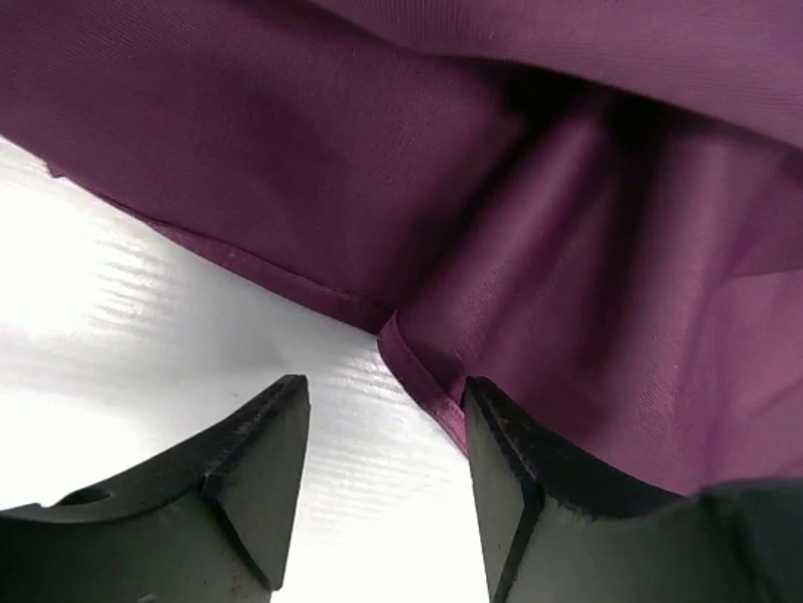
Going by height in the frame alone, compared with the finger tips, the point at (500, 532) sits lower.
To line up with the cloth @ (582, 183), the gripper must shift right.
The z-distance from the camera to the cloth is 15 centimeters.
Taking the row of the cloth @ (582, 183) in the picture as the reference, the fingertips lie below it.
